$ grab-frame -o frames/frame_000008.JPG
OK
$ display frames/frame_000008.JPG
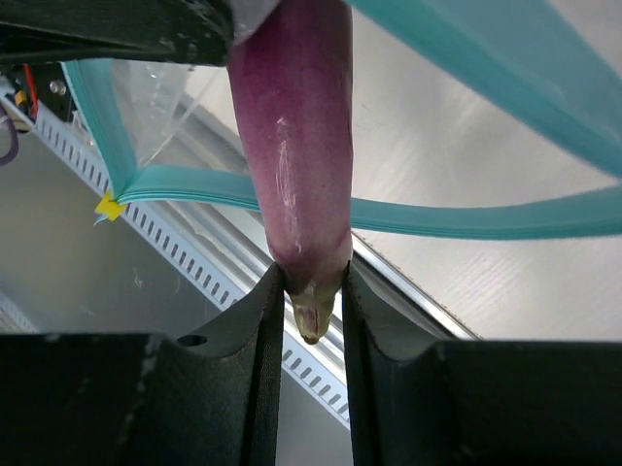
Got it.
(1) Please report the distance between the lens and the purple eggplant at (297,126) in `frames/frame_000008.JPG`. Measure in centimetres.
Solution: 10.8 cm.
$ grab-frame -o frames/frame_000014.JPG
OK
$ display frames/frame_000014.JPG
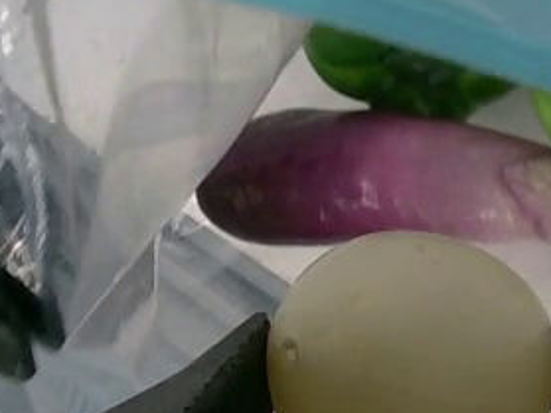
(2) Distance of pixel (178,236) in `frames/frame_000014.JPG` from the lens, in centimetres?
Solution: 40.2 cm.
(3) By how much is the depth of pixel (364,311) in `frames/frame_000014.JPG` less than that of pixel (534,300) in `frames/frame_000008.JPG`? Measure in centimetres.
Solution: 10.0 cm.
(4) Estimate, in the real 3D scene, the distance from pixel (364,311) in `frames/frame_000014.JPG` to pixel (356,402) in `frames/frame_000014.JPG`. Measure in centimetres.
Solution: 1.5 cm.
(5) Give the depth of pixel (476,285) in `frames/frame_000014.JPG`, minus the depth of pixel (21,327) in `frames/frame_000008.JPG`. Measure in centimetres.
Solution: -46.7 cm.
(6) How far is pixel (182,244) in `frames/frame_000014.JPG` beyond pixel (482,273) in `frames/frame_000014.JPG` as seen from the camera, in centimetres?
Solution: 26.8 cm.
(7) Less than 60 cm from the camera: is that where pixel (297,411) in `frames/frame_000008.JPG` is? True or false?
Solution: True.
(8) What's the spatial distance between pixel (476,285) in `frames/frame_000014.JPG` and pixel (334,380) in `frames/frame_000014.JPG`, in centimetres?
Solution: 2.9 cm.
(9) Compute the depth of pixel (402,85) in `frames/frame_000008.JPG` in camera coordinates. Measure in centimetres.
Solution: 22.1 cm.
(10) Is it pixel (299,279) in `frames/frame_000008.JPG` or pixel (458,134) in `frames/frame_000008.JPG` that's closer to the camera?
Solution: Pixel (299,279) in `frames/frame_000008.JPG`.
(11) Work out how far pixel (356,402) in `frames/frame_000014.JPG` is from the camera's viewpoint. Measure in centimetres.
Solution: 12.5 cm.
